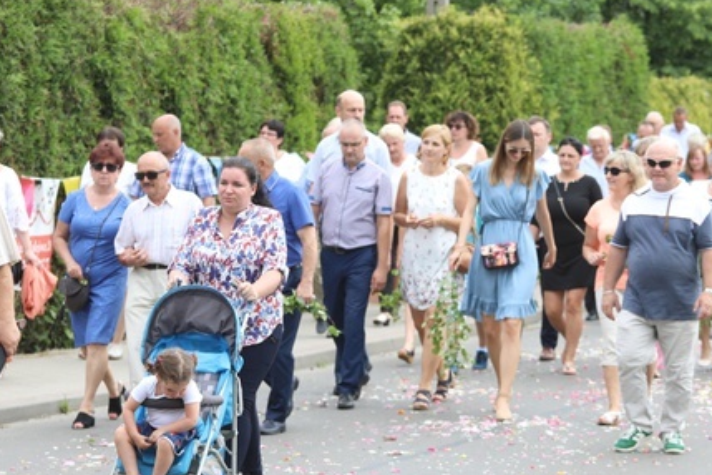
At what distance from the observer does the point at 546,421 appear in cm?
1327

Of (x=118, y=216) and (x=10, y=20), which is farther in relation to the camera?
(x=10, y=20)

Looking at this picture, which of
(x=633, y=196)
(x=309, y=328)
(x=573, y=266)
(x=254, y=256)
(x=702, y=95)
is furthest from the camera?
(x=702, y=95)

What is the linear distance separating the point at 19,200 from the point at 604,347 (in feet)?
13.6

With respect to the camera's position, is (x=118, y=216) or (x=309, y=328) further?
(x=309, y=328)

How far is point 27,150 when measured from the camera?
1661cm

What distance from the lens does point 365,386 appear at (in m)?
15.0

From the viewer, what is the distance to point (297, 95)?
70.0 feet

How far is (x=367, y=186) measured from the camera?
13914mm

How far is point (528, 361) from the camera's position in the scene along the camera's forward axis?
16.8m

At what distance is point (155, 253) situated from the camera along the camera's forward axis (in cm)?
1208

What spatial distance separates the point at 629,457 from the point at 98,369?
11.6 feet

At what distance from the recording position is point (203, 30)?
1950 cm

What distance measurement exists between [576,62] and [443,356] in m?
18.2

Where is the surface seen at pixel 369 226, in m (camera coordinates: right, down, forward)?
(0.09, -0.08, 13.83)

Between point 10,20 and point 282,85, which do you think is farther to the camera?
point 282,85

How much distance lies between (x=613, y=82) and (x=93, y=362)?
2151 cm

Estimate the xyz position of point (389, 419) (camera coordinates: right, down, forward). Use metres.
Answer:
(0.23, 1.25, 13.36)

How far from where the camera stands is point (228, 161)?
1033 cm

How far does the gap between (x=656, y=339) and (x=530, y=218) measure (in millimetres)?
1599

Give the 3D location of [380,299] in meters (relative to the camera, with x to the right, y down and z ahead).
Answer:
(0.20, 0.49, 15.26)

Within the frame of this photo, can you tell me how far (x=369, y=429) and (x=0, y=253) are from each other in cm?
482

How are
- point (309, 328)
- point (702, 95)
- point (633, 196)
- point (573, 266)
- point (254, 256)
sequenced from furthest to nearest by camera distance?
point (702, 95) > point (309, 328) > point (573, 266) > point (633, 196) > point (254, 256)
